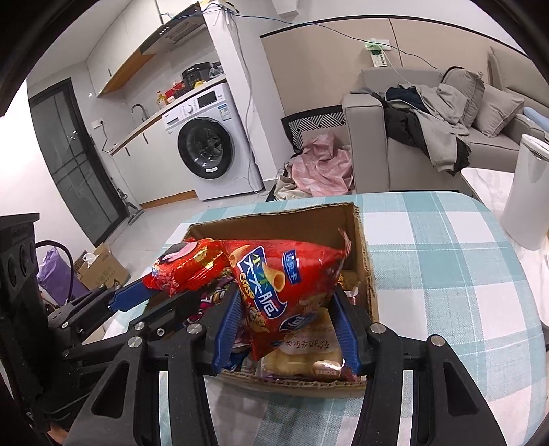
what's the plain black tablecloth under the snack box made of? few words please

it's not black, it's pale and checked

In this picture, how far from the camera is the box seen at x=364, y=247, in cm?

17.2 cm.

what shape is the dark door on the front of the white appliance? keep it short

round

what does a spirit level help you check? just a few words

if a surface is level

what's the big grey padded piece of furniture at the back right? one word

sofa

